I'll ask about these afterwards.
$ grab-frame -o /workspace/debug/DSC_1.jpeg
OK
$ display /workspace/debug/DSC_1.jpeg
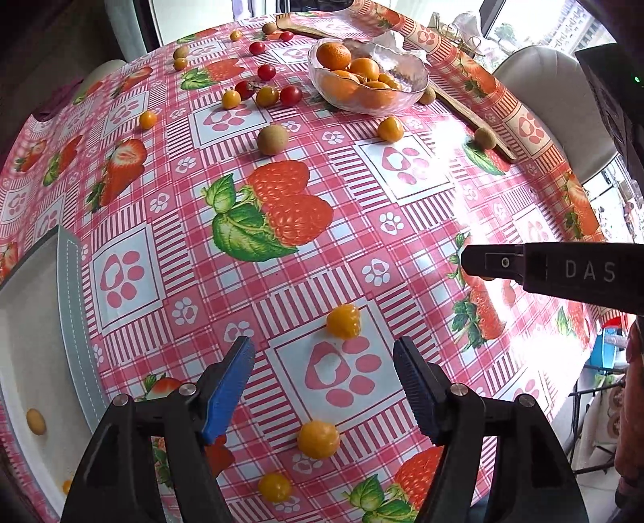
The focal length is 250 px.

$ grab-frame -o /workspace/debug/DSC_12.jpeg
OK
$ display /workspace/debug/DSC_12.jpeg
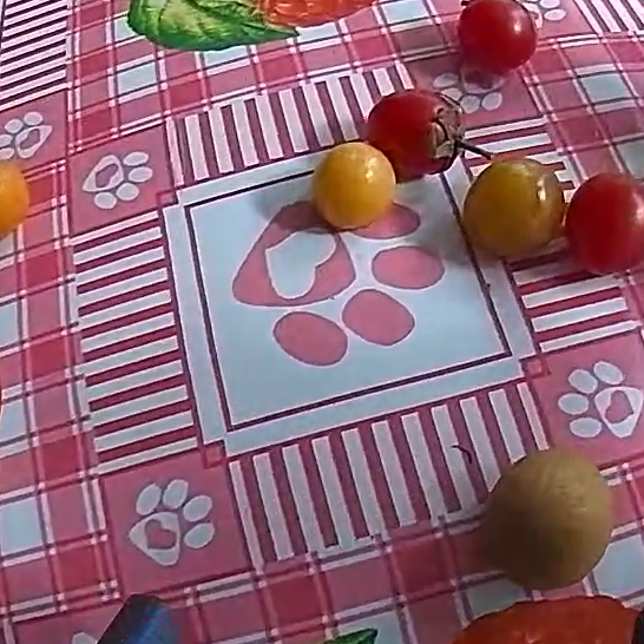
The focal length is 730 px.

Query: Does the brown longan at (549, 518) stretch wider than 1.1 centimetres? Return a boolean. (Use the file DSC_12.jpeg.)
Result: True
